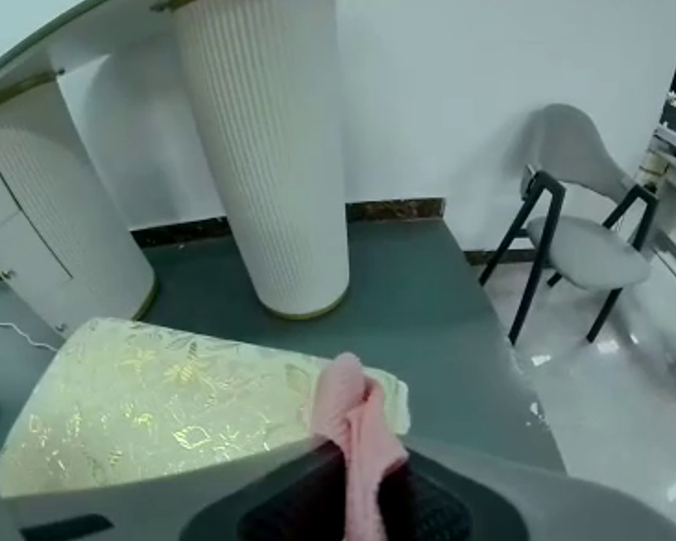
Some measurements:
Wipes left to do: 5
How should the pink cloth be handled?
Keep a gentle but firm grip so the soft fabric doesn't slip or snag.

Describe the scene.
A gripper holds a piece of pink cloth in front of a pale yellow surface with a shiny floral pattern. Behind it, white fluted columns stand on a dark green floor area against a white wall. A chair stands on a shiny pale floor to the right.

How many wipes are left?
There are 5 wipes left to do.

The point at [163, 405] is how far from the camera?
170 mm

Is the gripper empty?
No, it isn't.

how far the spot at pixel [204, 72] from the white fluted column at [261, 130]
130 mm

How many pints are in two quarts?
Four pints

